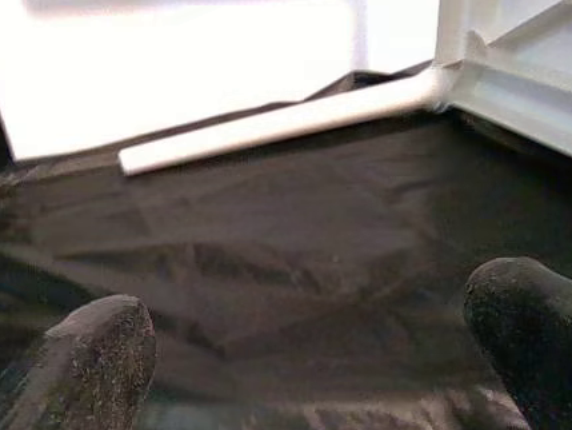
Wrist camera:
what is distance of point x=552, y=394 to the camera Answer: 7.9 cm
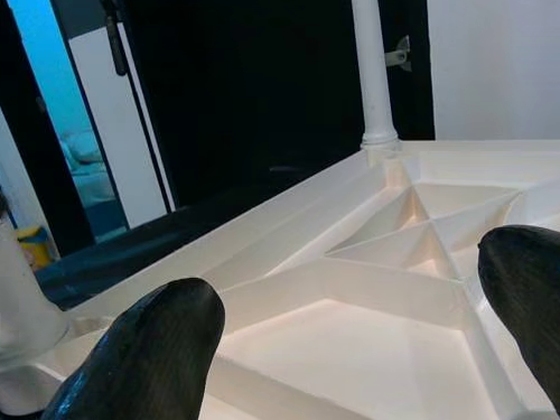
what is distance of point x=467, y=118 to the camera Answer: 66.7 cm
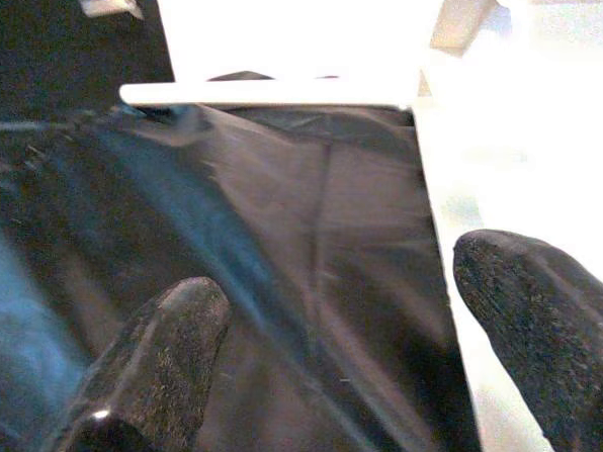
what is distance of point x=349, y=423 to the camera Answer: 16.5 cm
